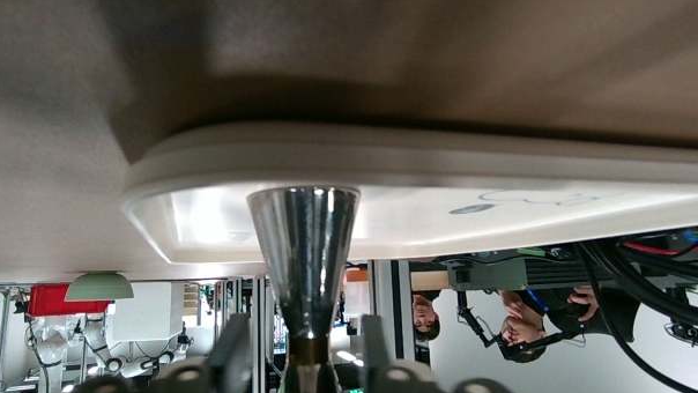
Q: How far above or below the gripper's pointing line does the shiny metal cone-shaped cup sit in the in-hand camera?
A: 58 millimeters up.
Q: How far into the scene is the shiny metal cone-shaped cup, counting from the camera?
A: About 111 millimeters.
